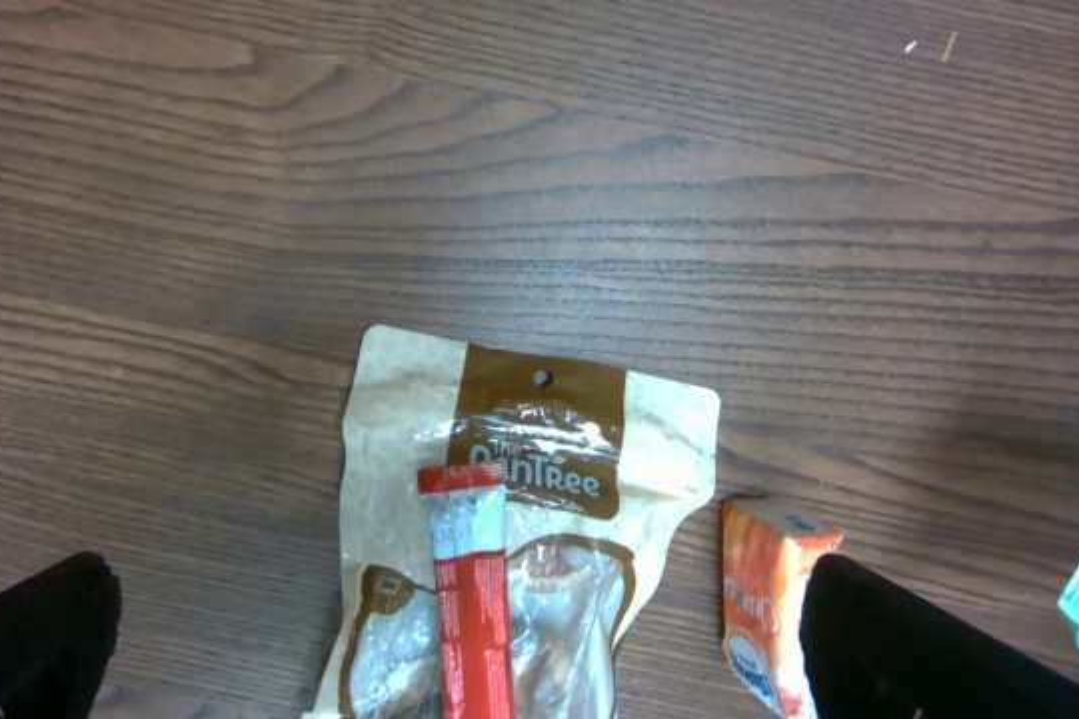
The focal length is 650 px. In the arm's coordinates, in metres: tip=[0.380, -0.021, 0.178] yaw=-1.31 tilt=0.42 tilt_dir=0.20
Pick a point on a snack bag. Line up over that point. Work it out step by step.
Snack bag: at (598, 432)
Where the gripper would land: (439, 431)
Gap right in the picture ≈ 0.065 m
Gap up in the picture ≈ -0.001 m
Picture right, in the arm's axes = (cos(yaw), sin(yaw)) = (cos(-1.31), sin(-1.31)) = (0.258, -0.966)
Picture up, in the arm's axes = (-sin(yaw), cos(yaw)) = (0.966, 0.258)
Move = gap right · picture right + gap up · picture up = 0.065 · (0.258, -0.966) + (-0.001) · (0.966, 0.258) = (0.016, -0.063) m
Goal = tip + move = (0.380, -0.021) + (0.016, -0.063) = (0.396, -0.084) m
Distance to move = √(0.016² + (-0.063)²) = 0.065 m
Lined up to begin with (within 0.02 m)? 0.065 ≥ 0.02, so no
